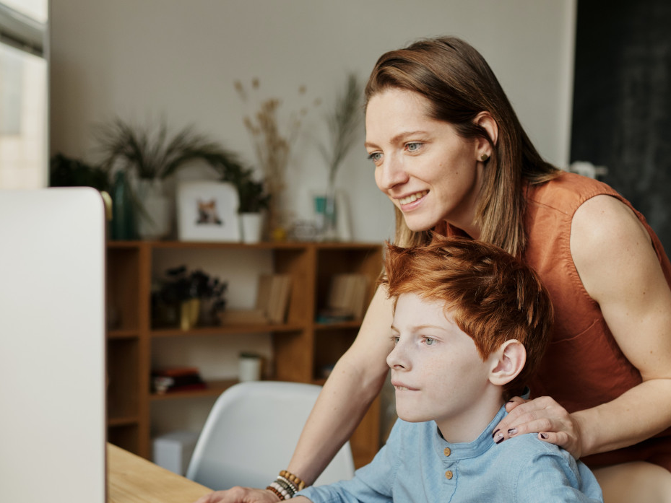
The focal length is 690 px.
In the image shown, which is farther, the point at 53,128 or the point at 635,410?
the point at 53,128

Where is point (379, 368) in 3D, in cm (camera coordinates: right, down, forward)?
(9, 23, 133)

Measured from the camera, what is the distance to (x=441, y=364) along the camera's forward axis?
94cm

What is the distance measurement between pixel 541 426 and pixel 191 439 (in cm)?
284

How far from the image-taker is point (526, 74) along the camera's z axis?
475 centimetres

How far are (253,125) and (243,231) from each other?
2.10ft

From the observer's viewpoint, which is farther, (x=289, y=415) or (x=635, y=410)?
(x=289, y=415)

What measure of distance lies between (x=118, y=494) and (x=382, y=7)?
144 inches

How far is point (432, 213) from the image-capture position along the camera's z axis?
117 cm

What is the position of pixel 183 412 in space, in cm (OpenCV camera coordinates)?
(-83, 88, 376)

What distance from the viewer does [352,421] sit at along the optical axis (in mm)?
1321

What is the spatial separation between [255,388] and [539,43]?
13.0 ft

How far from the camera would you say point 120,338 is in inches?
132

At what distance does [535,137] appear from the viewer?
15.9ft

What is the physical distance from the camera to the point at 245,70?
3792 millimetres

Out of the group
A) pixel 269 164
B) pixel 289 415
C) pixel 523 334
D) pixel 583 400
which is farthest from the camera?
pixel 269 164

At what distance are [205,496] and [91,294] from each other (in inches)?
22.7

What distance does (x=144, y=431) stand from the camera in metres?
3.29

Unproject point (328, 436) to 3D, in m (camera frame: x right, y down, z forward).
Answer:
(-0.01, 0.34, 1.28)

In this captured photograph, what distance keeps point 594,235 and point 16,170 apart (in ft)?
7.90

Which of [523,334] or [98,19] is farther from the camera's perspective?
[98,19]

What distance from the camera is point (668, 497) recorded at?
3.87 feet

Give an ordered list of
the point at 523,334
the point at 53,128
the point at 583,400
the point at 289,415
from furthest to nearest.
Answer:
the point at 53,128, the point at 289,415, the point at 583,400, the point at 523,334
